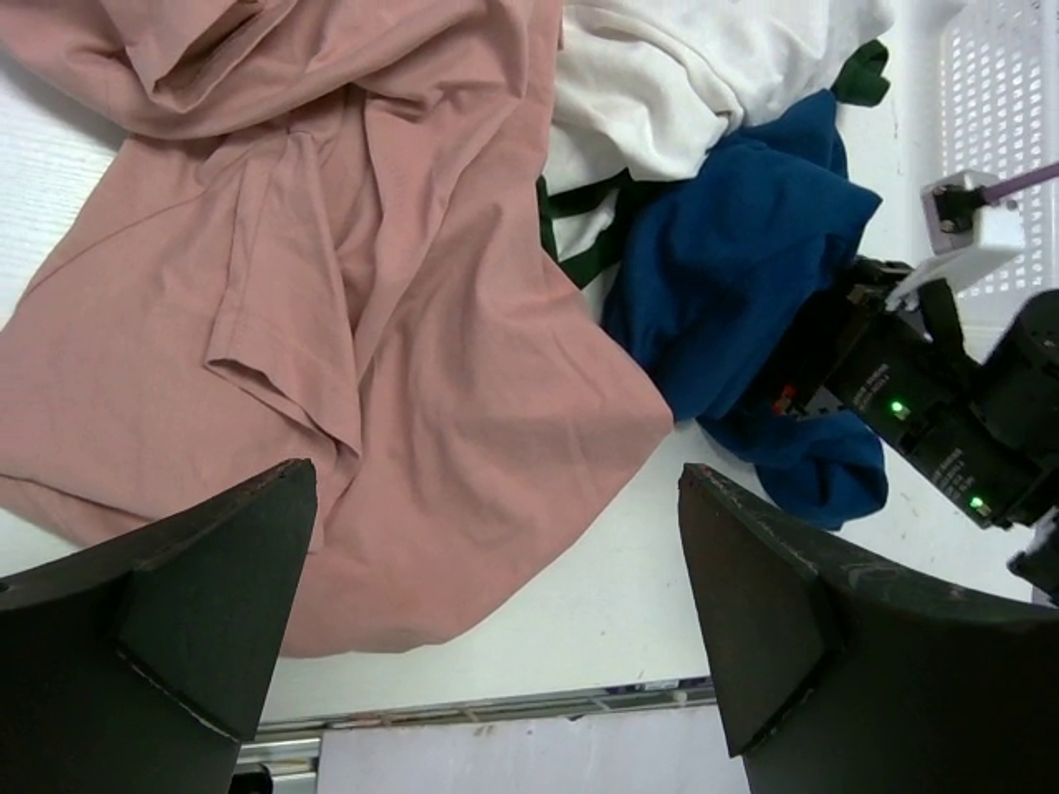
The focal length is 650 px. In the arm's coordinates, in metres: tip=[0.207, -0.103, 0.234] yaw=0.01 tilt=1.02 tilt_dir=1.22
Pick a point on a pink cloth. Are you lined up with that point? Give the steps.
Pink cloth: at (303, 272)
Where the gripper would land if it went straight down: (313, 449)
Gap right in the image ~ -0.009 m
Gap up in the image ~ 0.083 m
Image right, in the arm's axes = (cos(yaw), sin(yaw)) = (cos(0.01), sin(0.01)) = (1.000, 0.010)
Image up, in the arm's axes = (-sin(yaw), cos(yaw)) = (-0.010, 1.000)
Move = gap right * image right + gap up * image up = -0.009 * (1.000, 0.010) + 0.083 * (-0.010, 1.000) = (-0.010, 0.083) m
New position = tip + move = (0.207, -0.103) + (-0.010, 0.083) = (0.197, -0.020) m
Distance to move = sqrt((-0.010)**2 + 0.083**2) = 0.084 m
Lined up (within 0.02 m)? 0.084 >= 0.02, so no
